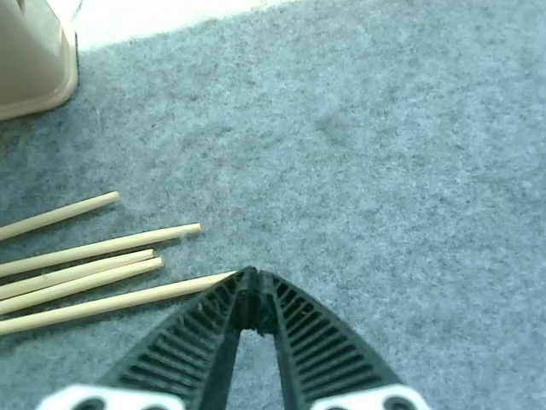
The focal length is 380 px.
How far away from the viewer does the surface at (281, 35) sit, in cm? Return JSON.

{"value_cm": 22.8}

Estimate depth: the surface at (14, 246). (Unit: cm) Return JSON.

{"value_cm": 17.8}

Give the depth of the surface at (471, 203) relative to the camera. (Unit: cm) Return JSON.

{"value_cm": 17.8}

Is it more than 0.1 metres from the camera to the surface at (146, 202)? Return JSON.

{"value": true}

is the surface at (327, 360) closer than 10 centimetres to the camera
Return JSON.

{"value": true}

